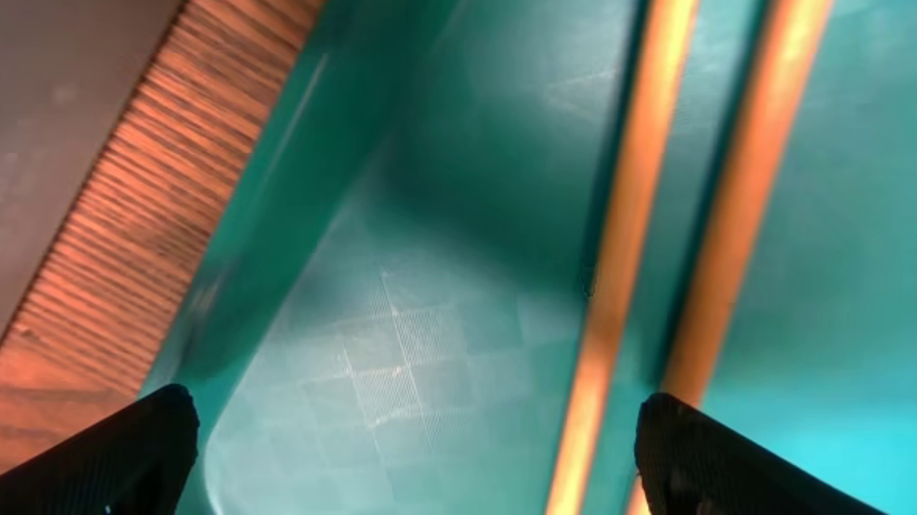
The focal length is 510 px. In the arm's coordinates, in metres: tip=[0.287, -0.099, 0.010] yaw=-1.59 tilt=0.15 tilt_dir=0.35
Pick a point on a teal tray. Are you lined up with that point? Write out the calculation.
Teal tray: at (371, 345)
Where the gripper would land: (418, 371)
Offset right in the picture ≈ -0.010 m
Offset up in the picture ≈ 0.006 m
Picture right, in the arm's axes = (cos(yaw), sin(yaw)) = (cos(-1.59), sin(-1.59)) = (-0.019, -1.000)
Picture up, in the arm's axes = (-sin(yaw), cos(yaw)) = (1.000, -0.019)
Move = offset right * picture right + offset up * picture up = -0.010 * (-0.019, -1.000) + 0.006 * (1.000, -0.019) = (0.006, 0.010) m
Goal = tip + move = (0.287, -0.099) + (0.006, 0.010) = (0.293, -0.089) m
Length of the move = sqrt(0.006^2 + 0.010^2) = 0.012 m
Lined up (within 0.02 m)? 0.012 < 0.02, so yes
